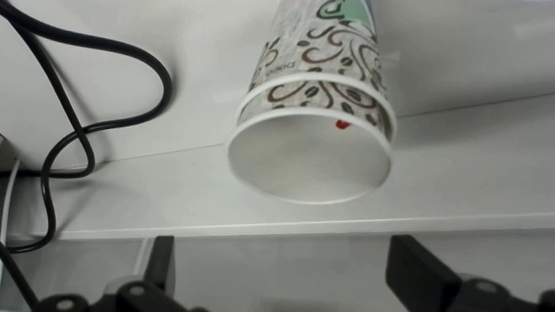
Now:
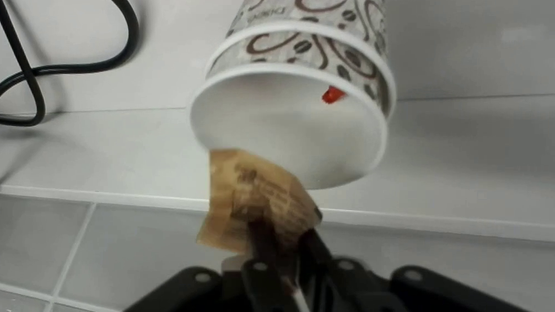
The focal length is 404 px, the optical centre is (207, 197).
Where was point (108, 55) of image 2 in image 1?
[148, 108]
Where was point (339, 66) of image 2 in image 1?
[343, 103]
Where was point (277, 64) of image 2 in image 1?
[293, 108]
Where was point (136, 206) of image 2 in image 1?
[184, 237]
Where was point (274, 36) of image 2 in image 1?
[288, 86]
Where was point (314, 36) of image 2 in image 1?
[320, 82]
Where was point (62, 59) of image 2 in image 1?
[108, 116]
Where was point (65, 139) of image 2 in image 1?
[113, 185]
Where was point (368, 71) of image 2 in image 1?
[368, 103]
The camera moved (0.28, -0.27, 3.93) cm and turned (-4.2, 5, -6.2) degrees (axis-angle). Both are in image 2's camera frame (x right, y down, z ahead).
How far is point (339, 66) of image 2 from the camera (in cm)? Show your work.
In image 1: (343, 103)
Lens distortion: small
Corrected for the turn = (343, 103) rotated by (4.2, -5, 6.2) degrees = (318, 88)
Parallax in y = 88 - 66 = 22 px
Pixels from centre = 88 - 197 = -109 px
Depth = (focal length · move down - pixels from centre · move ahead) / parallax = (404 · (-0.27) - (-109) · 3.93) / 22 = (-109.08 - (-428.37)) / 22 = 319.29 / 22 = 14.5 cm
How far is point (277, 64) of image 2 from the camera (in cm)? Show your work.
In image 1: (293, 108)
Lens distortion: small
Corrected for the turn = (293, 108) rotated by (4.2, -5, 6.2) degrees = (269, 86)
Parallax in y = 86 - 64 = 22 px
Pixels from centre = 86 - 197 = -111 px
Depth = (focal length · move down - pixels from centre · move ahead) / parallax = (404 · (-0.27) - (-111) · 3.93) / 22 = (-109.08 - (-436.23)) / 22 = 327.15 / 22 = 14.9 cm
